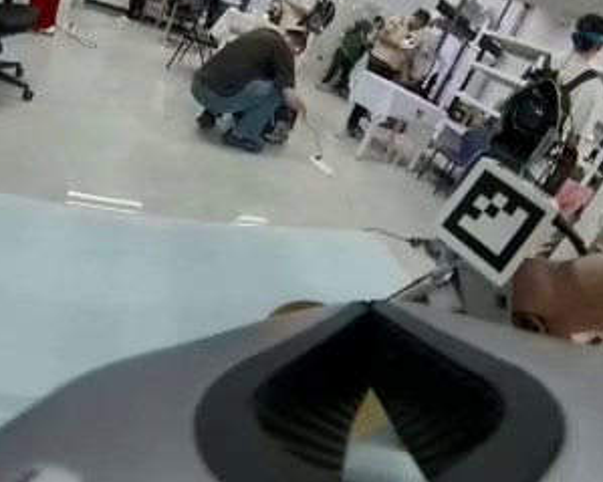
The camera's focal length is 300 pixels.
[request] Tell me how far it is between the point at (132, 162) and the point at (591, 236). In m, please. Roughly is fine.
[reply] Roughly 3.79 m in a straight line.
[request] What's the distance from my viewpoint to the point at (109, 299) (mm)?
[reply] Looks like 265 mm.
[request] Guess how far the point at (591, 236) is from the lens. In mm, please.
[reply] I'd say 2214 mm.
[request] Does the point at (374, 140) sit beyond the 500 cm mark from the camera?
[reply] Nope.
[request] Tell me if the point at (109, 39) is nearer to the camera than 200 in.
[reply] Yep.
